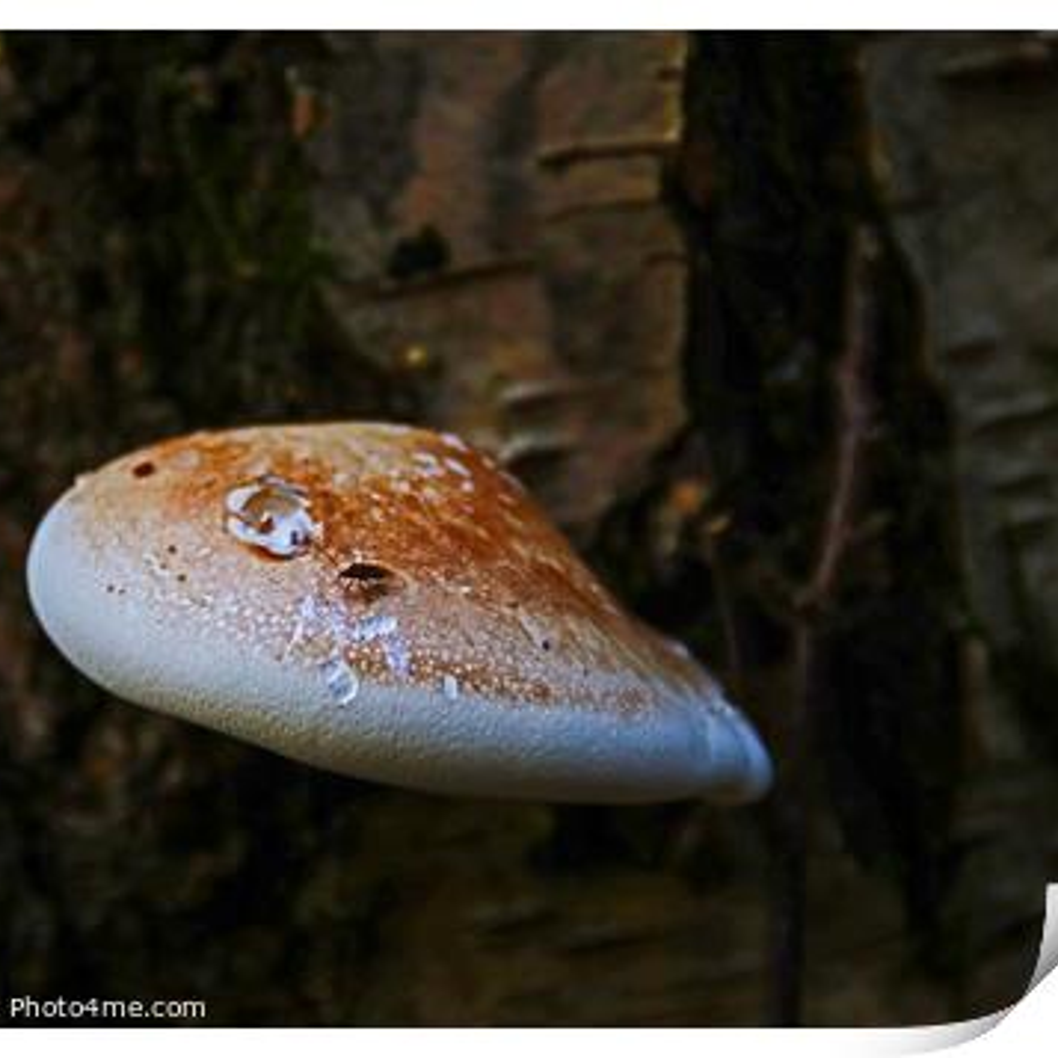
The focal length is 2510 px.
point 401,543 camera range (m): 0.320
the fungus cap camera range (m): 0.310
point 416,170 camera range (m): 0.368
point 437,727 camera range (m): 0.306
point 37,300 camera range (m): 0.375
dist the fungus cap @ 377,620 to point 401,543 (m): 0.014
line length point 416,170 to point 37,300 (m): 0.060
